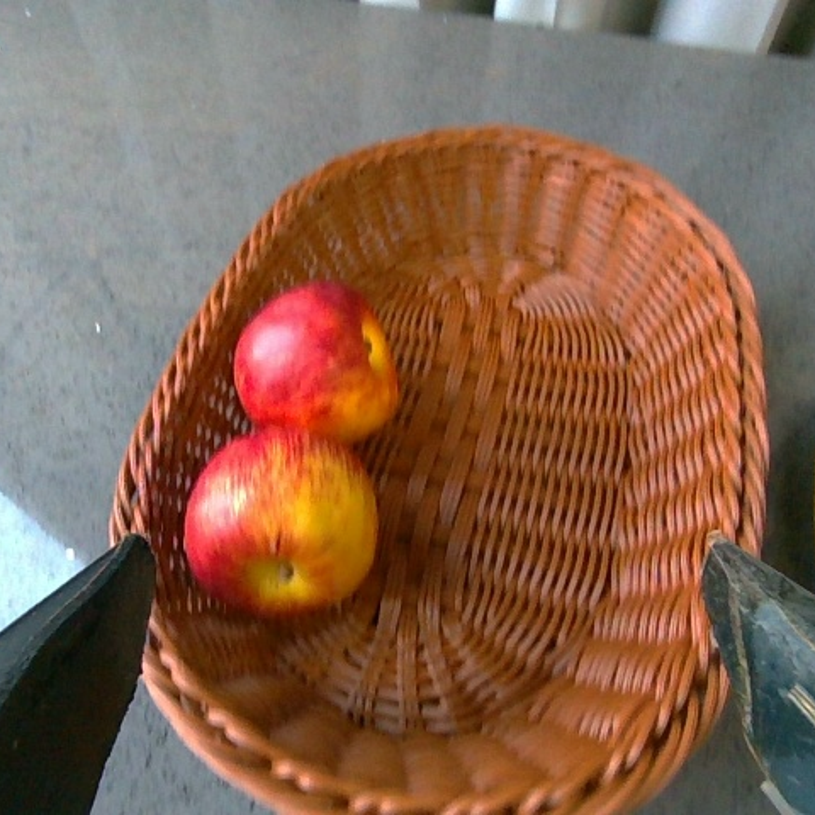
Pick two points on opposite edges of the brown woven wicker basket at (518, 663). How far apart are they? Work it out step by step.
True size ≈ 23.9 cm
Opposite edges: (123, 466), (765, 474)
Apparent size = √((765 − 123)² + (474 − 466)²) = 642 px
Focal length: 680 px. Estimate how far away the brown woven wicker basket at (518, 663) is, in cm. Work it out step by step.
Depth = focal length × true size / apparent size = 680 × 23.9 / 642 = 25.3 cm
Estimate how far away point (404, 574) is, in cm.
28.6
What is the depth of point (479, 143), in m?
0.363
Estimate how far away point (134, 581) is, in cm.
9.3
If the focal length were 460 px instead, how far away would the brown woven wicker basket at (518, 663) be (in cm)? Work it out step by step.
Depth = focal length × true size / apparent size = 460 × 23.9 / 642 = 17.1 cm
